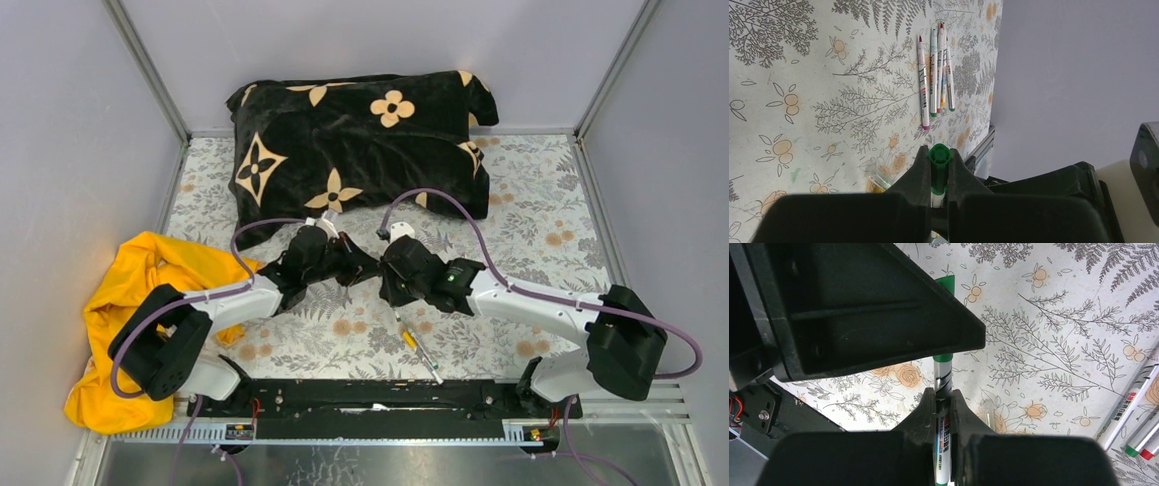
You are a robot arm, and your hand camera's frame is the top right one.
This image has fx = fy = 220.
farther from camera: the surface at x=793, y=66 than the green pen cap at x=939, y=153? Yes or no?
yes
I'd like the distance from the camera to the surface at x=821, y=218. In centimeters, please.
3.1 cm
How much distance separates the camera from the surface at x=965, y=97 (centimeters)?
47.4 cm
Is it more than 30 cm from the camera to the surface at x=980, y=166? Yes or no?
yes
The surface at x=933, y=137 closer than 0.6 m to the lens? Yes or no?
yes
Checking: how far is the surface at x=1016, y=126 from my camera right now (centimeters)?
73.2 cm
